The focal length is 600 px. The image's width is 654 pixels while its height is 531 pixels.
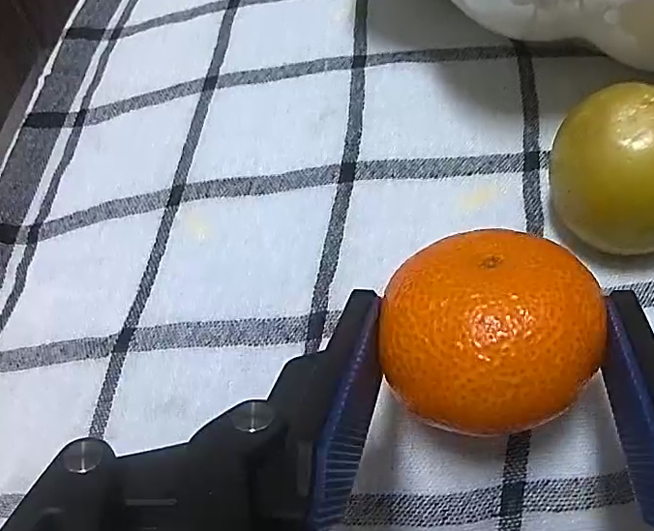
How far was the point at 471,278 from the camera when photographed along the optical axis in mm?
105

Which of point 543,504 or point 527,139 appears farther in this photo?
point 527,139

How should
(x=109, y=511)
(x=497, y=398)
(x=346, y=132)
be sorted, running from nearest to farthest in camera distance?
(x=109, y=511), (x=497, y=398), (x=346, y=132)

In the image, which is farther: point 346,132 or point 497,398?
point 346,132

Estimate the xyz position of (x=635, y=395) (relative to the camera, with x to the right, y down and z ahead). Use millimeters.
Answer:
(45, 21, 80)

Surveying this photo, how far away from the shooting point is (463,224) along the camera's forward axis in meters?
0.18

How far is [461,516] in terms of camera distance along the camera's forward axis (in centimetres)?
13.6

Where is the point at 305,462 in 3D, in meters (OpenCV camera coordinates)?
(-0.004, 0.026, 0.077)

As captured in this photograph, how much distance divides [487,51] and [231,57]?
10.5cm

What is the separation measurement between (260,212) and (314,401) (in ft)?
0.37

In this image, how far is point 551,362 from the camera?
0.315 feet

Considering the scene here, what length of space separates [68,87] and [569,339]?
23.6 cm

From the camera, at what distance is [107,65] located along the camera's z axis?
0.25 m

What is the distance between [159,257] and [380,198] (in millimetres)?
76

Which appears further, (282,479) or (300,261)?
(300,261)

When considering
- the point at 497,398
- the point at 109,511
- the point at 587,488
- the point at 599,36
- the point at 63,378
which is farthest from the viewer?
the point at 63,378

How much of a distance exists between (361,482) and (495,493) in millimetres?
34

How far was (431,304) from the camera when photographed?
0.344 feet

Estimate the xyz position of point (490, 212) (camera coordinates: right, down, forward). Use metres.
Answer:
(0.050, -0.016, 0.177)

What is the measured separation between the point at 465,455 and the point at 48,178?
0.18 meters

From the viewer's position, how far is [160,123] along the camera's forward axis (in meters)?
0.22

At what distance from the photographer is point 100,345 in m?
0.18

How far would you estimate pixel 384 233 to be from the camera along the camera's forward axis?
0.18m
